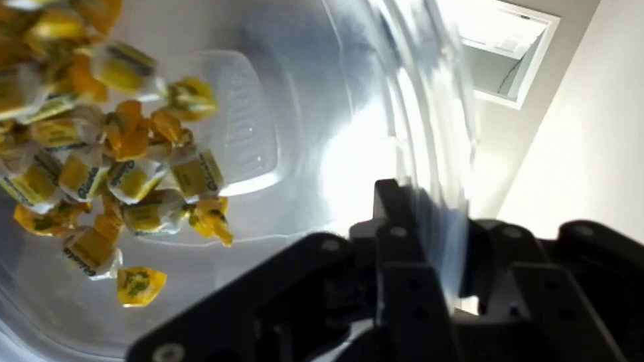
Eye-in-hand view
Q: Please give distance of the surface at 356,175 from the surface at 217,336.
A: 12 cm
Q: Which lies at the greater depth: the surface at 303,258 or the surface at 217,336?
A: the surface at 303,258
Q: Of the two, the surface at 194,353 and the surface at 279,342, which is closest to the camera?
A: the surface at 194,353
